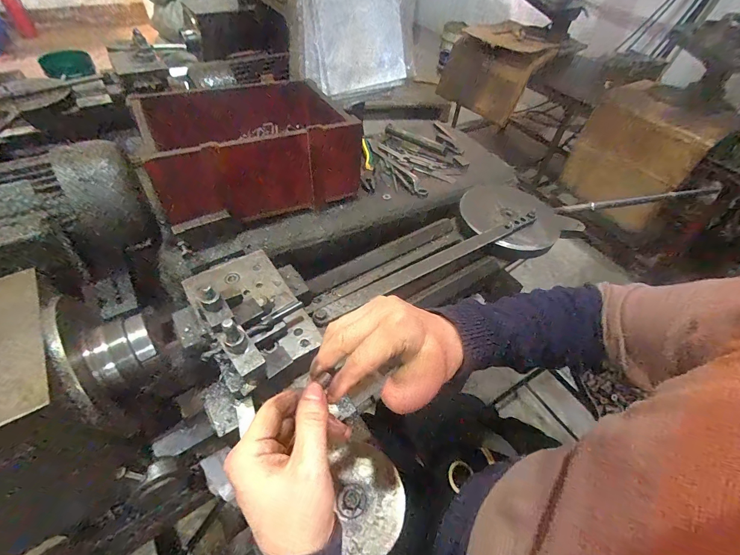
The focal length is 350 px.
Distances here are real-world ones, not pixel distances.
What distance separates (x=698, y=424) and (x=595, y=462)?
76 mm

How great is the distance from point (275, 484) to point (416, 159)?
78.5cm

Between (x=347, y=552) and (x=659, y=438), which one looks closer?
(x=659, y=438)

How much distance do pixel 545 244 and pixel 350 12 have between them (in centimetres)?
64.5

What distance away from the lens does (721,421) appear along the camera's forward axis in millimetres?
188

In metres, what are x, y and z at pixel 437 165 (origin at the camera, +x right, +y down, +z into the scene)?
(0.162, -0.270, 0.837)

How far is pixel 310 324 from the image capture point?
418 mm

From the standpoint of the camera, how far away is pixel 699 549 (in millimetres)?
159

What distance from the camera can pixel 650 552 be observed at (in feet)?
0.570

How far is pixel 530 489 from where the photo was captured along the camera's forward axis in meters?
0.317

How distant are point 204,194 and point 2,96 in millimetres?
879

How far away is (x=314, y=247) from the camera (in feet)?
2.180

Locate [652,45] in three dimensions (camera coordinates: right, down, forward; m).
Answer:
(1.659, -1.365, 2.049)

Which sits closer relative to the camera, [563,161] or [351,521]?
[351,521]

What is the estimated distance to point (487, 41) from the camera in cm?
193.2

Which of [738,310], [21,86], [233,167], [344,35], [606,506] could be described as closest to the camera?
[606,506]

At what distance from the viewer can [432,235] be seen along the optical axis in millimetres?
654

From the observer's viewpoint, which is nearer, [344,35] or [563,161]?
[344,35]

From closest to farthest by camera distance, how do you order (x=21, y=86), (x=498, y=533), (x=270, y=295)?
(x=498, y=533), (x=270, y=295), (x=21, y=86)

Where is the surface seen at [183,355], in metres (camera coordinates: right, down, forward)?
(-0.244, 0.102, 0.455)

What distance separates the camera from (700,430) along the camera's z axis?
0.193m

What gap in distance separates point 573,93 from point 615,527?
8.445 feet

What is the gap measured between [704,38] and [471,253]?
150.1 centimetres
